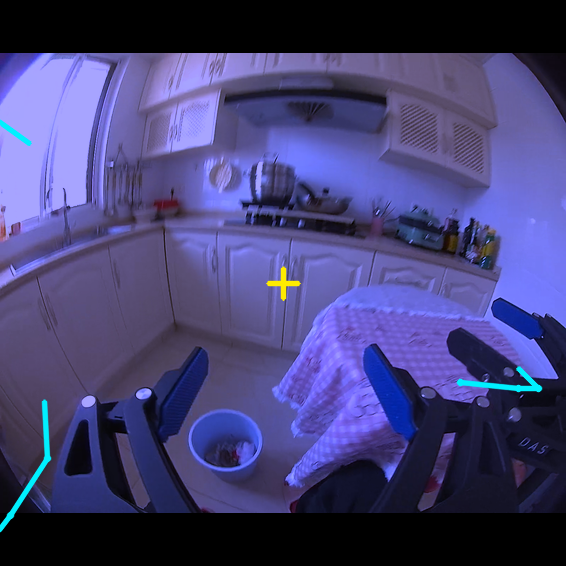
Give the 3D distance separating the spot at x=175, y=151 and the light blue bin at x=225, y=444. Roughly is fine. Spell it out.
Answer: Six feet.
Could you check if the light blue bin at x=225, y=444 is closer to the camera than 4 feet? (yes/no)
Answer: Yes.
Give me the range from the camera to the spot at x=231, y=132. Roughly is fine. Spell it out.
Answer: Four feet.
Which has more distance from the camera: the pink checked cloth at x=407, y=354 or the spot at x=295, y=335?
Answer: The spot at x=295, y=335.
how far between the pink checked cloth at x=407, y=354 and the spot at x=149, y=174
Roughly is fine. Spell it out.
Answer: Seven feet.
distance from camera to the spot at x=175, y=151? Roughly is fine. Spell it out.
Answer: Four feet.
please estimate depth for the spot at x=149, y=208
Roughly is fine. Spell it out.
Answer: Five feet.
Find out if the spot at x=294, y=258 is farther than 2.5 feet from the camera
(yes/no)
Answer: Yes.
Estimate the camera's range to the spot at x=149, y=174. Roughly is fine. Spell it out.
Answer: Five feet.
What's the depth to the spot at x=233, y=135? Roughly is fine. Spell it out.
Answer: Four feet.
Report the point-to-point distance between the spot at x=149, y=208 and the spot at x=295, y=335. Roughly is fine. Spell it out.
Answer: Five feet.
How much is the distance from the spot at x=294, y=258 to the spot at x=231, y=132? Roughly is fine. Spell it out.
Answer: Four feet.
